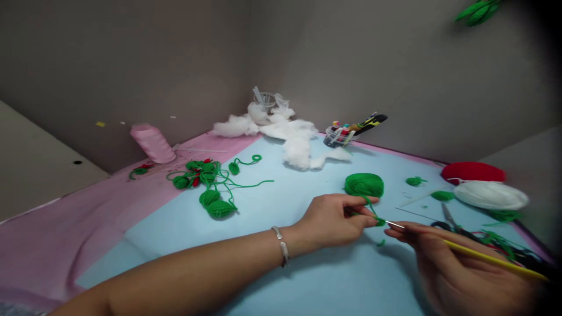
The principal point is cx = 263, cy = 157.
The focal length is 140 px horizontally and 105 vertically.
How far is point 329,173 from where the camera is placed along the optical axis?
1.162ft

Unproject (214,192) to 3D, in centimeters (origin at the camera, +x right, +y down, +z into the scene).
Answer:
(-8.8, 8.3, 24.8)

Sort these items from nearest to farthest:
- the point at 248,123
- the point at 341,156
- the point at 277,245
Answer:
the point at 277,245 → the point at 341,156 → the point at 248,123

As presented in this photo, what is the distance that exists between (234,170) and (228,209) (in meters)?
0.121

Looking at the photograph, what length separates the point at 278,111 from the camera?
48.5cm

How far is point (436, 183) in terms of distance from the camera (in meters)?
0.362

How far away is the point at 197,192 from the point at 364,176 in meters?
0.336

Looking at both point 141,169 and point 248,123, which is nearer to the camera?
point 141,169

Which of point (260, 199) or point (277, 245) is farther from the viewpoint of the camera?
point (260, 199)

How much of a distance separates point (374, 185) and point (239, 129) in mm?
378

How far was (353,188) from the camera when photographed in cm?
27.9

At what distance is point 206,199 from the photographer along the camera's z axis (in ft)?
0.777

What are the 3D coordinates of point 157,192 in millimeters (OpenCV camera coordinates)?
(-204, 87, 267)

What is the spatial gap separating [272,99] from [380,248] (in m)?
0.601

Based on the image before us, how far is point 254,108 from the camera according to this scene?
446mm

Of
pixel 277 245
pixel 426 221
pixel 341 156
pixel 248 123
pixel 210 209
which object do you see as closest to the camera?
pixel 277 245

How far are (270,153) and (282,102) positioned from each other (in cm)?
25.5

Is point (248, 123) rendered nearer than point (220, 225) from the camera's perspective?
No

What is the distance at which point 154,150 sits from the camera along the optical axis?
30.2cm

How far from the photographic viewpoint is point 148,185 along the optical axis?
0.278m

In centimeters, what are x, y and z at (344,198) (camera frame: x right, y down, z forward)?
(11.2, 7.3, 19.0)

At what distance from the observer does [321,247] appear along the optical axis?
0.156 metres

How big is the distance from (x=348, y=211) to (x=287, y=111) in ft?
1.413
